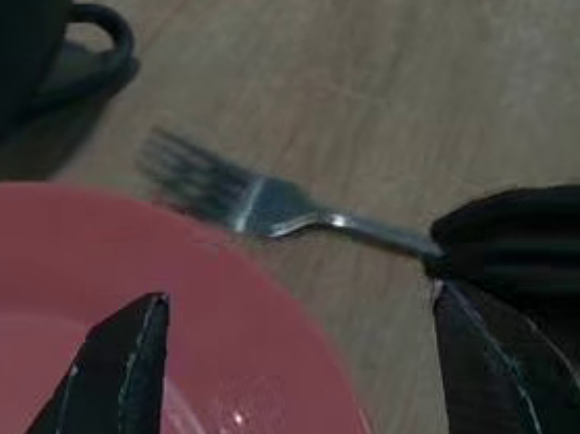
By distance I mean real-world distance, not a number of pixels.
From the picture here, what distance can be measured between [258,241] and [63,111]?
0.286 feet

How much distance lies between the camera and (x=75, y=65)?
11.80 inches

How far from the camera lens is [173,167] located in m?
0.272

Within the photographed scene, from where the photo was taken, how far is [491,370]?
89 millimetres

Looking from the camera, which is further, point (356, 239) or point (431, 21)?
point (431, 21)

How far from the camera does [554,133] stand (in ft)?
0.947

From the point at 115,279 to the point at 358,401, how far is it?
7.6 centimetres

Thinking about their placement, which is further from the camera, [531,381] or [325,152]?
[325,152]

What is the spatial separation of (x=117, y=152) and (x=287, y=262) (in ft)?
0.232

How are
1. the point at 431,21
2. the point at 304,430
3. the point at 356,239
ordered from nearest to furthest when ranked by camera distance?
the point at 304,430 < the point at 356,239 < the point at 431,21

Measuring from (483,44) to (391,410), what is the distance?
0.510 feet

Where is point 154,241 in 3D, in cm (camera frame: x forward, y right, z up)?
(23.5, -3.8, -0.7)

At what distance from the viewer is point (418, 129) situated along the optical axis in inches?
11.28

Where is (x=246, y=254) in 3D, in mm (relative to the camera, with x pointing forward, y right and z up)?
(250, -13, -11)

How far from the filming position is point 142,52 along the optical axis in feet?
1.006

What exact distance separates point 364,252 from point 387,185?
0.027m

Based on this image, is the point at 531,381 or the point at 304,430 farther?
the point at 304,430

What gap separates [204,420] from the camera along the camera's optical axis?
21.1 cm

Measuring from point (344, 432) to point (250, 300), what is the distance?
0.044 meters

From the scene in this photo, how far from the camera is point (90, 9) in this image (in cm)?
29.7

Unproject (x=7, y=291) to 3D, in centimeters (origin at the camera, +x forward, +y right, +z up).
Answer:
(23.2, -7.9, -2.1)

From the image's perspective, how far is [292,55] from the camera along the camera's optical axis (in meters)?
0.309

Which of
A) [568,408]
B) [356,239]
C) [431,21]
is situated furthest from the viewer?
[431,21]
